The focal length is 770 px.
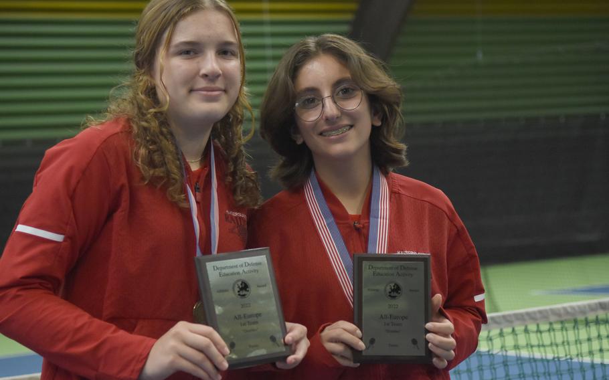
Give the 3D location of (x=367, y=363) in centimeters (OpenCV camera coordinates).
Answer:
(17, 47, 210)

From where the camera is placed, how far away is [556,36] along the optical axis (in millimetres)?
11086

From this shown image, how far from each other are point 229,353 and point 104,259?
0.38 m

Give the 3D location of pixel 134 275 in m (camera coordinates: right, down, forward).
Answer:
(-0.41, 0.20, 1.85)

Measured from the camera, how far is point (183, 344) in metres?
1.68

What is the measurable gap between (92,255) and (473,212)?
7606 millimetres

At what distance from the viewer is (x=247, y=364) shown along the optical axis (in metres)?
1.80

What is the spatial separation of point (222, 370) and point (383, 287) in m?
0.51

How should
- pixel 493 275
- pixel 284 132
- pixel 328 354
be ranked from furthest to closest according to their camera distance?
pixel 493 275 → pixel 284 132 → pixel 328 354

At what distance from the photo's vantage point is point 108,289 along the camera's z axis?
6.05ft

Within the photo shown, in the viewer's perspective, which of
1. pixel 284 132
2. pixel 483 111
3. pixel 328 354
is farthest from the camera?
pixel 483 111

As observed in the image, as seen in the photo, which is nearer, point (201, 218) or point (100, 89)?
point (201, 218)

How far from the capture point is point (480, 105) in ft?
33.6

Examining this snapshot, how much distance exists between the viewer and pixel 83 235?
1.79m

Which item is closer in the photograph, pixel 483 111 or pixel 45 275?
pixel 45 275

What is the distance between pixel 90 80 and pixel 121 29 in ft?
2.21

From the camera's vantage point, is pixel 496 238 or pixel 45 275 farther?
pixel 496 238

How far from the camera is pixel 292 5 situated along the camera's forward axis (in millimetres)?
9445

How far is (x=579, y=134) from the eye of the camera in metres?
9.16

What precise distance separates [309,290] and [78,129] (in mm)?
6683

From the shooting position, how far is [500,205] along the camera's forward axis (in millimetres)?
9102

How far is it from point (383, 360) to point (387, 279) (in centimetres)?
21

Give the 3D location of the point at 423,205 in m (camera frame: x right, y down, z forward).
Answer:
(0.36, 0.05, 2.33)
